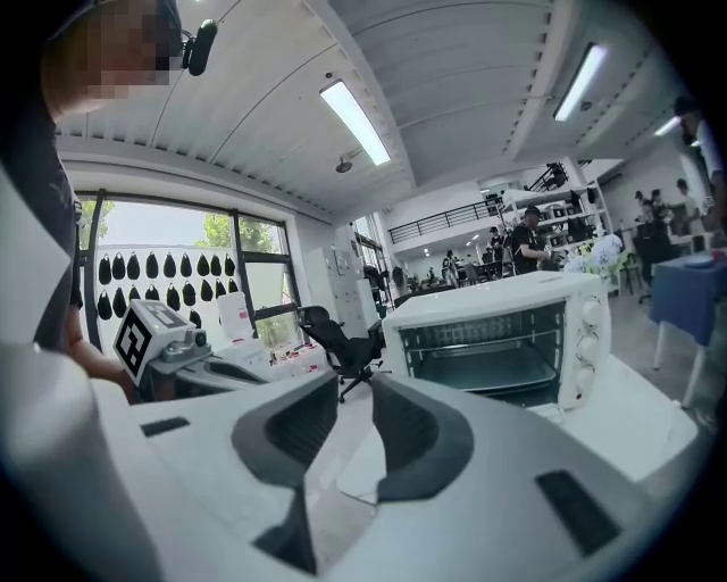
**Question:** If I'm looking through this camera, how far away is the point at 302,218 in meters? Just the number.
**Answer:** 2.91

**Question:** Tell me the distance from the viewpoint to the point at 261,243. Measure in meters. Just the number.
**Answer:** 2.42

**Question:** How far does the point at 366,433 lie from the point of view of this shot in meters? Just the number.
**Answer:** 1.11

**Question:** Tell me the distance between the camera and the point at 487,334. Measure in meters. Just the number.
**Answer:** 0.43

